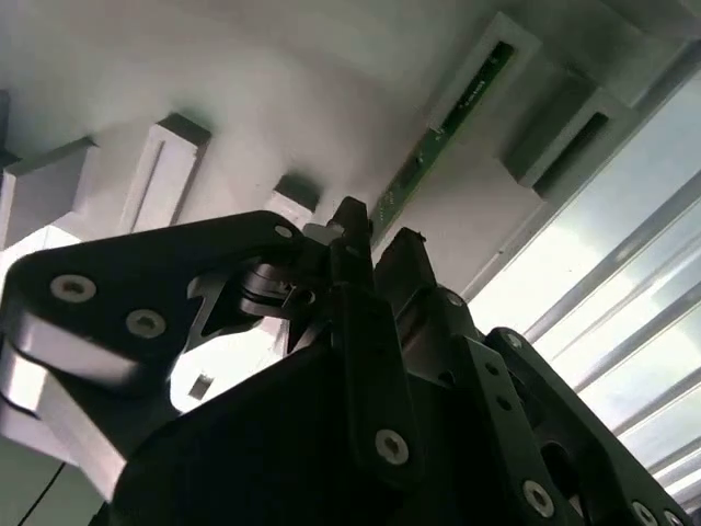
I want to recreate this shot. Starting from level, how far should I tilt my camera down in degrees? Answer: 60°
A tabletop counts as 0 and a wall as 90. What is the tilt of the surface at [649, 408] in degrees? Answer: 0°
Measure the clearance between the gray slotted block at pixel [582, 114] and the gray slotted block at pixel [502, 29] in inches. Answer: 0.8 inches
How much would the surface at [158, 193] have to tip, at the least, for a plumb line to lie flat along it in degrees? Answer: 84°
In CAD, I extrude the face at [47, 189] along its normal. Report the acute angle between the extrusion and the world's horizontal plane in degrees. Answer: 2°
